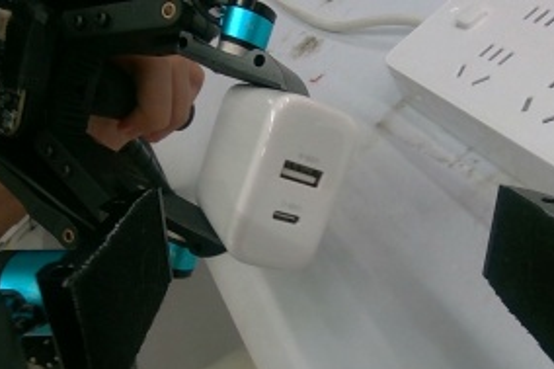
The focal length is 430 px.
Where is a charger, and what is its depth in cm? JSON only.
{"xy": [283, 139], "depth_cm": 11.1}
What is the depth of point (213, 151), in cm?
14.2
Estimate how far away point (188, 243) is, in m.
0.139
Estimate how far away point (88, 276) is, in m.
0.072
